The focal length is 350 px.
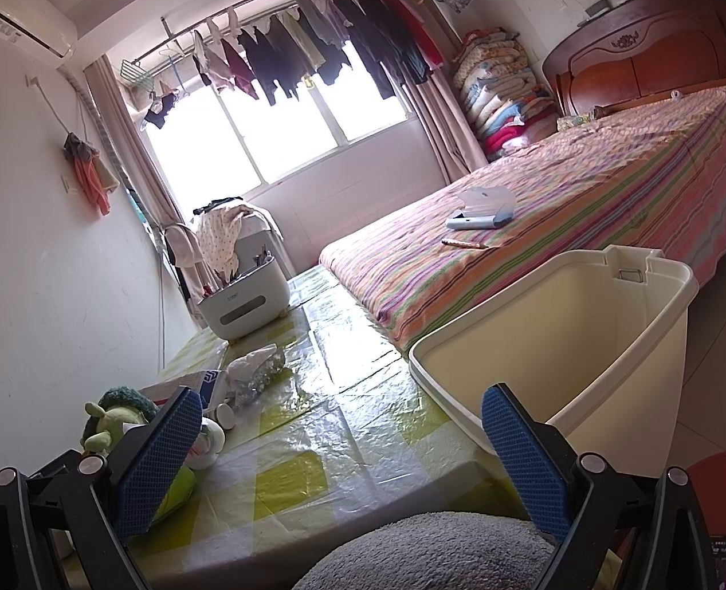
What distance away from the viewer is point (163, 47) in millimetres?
1740

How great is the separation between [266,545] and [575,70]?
9.023 ft

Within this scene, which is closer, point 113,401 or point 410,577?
point 410,577

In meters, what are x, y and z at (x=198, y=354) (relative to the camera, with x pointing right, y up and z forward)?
(-0.418, -0.153, 0.824)

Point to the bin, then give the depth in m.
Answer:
(568, 353), 0.310 m

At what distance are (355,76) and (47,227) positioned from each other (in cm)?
274.3

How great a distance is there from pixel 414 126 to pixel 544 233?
2.788 m

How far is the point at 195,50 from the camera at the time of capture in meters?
1.783

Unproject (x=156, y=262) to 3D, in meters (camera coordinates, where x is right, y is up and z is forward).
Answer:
(-1.067, 0.172, 1.605)

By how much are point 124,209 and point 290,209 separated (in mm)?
1506

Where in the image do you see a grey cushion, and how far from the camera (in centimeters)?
(425, 589), 8.8 centimeters

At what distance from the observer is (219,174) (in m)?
2.615

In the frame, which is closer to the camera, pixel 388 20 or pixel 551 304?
pixel 551 304

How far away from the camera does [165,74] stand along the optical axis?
6.450 feet

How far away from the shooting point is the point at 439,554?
10.3cm

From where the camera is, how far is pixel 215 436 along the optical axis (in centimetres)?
28.2

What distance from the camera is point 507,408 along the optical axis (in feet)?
0.301

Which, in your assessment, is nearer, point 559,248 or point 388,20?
point 559,248

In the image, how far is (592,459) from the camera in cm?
6.4
